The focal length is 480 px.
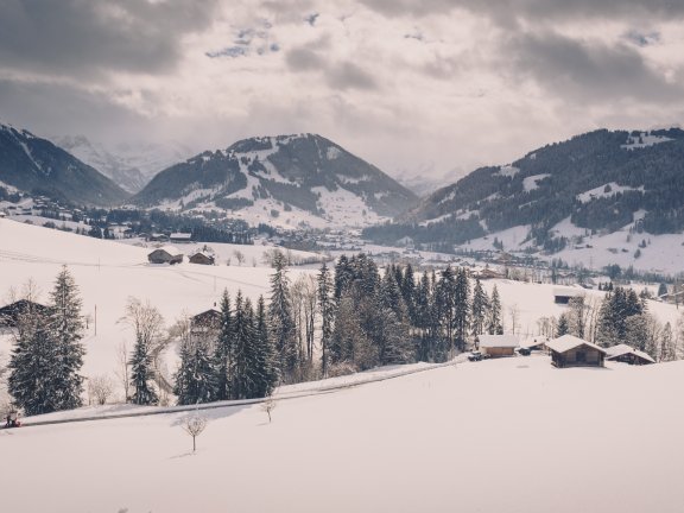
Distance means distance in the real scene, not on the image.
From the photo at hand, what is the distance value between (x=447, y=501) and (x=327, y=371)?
62.1 meters

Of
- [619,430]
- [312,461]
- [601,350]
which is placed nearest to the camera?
[619,430]

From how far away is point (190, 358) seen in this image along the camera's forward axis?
57.1 m

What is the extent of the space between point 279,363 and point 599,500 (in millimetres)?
56622

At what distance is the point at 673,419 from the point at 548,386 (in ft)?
67.3

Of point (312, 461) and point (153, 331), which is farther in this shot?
point (153, 331)

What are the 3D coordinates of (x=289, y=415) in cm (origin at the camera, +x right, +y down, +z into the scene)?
(-493, 1493, 4547)

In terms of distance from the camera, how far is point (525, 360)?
70.3 meters

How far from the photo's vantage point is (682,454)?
61.7ft

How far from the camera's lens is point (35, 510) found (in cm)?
2503

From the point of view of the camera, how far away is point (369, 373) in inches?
2874

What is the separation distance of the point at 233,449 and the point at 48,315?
36.2 metres

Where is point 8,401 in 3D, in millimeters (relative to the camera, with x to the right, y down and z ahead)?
(-39440, 17270, 58564)

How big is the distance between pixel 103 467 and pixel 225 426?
1313cm

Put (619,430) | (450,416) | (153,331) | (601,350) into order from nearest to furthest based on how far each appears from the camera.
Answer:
(619,430)
(450,416)
(601,350)
(153,331)

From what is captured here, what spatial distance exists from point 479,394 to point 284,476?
22740 mm

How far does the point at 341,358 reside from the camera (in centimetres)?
7905

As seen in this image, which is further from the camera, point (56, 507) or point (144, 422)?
point (144, 422)

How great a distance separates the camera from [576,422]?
26.8 meters

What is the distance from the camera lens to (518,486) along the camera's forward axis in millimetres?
18917

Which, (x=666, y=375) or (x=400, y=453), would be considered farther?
(x=666, y=375)

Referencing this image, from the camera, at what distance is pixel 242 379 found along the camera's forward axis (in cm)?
5966

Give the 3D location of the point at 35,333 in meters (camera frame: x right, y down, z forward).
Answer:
(-33.14, 8.30, 53.29)
